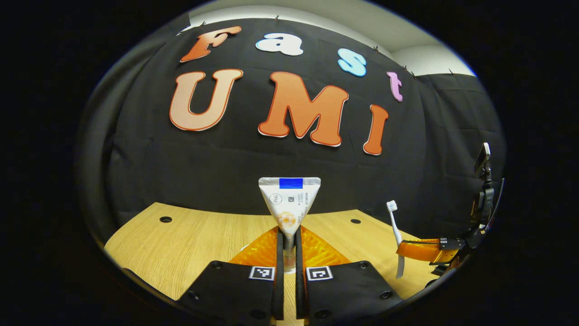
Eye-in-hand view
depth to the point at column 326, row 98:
638 mm
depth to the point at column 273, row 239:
111 mm
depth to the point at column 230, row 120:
555 mm
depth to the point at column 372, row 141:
741 mm
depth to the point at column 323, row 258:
80 mm
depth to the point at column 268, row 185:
127 mm
